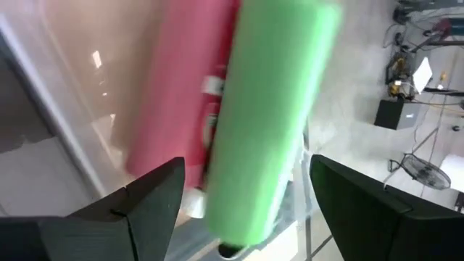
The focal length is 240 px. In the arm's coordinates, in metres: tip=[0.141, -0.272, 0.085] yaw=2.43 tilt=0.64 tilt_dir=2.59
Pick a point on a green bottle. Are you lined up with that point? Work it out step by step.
Green bottle: pixel (272, 115)
Where the gripper would land if lowered straight down: (210, 145)
Gap right in the picture ≈ 0.021 m
Gap up in the picture ≈ 0.020 m
Picture right, in the arm's axes = (cos(yaw), sin(yaw)) = (cos(2.43), sin(2.43)) = (-0.757, 0.653)
Picture up, in the arm's axes = (-sin(yaw), cos(yaw)) = (-0.653, -0.757)
Move = gap right × picture right + gap up × picture up = 0.021 × (-0.757, 0.653) + 0.020 × (-0.653, -0.757) = (-0.029, -0.001) m
Target = tip + move = (0.141, -0.272) + (-0.029, -0.001) = (0.112, -0.273) m
Length of the move = √((-0.029)² + (-0.001)²) = 0.029 m
Lined up (within 0.02 m)? 0.029 ≥ 0.02, so no
